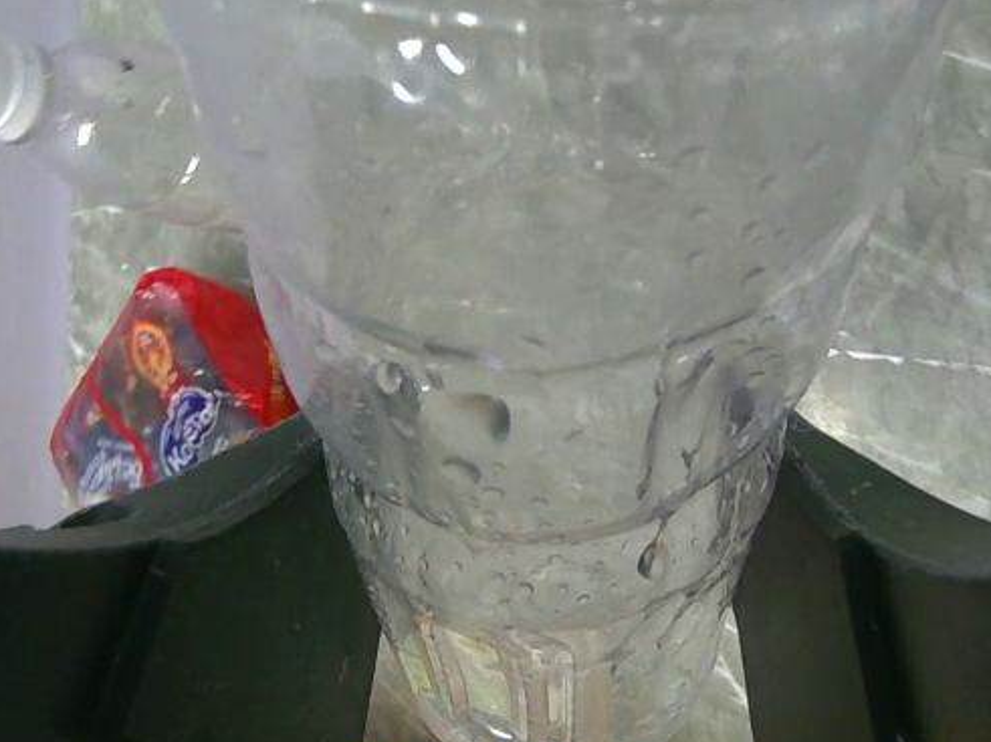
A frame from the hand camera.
(1) left shift needed to align gripper with the bottle at <103, 111>?
Solution: yes
(2) Horizontal alignment with the red snack packet at <180, 384> requires moving which way, left or right?
Solution: left
(3) How far ahead of the fingertips, along the gripper's axis, is the cap at <1, 71> in centimetres? Number only.
Solution: 11.2
(4) Along the viewing direction, how far away is the bottle at <103, 111> in centimetres? Number only.
Solution: 25.9
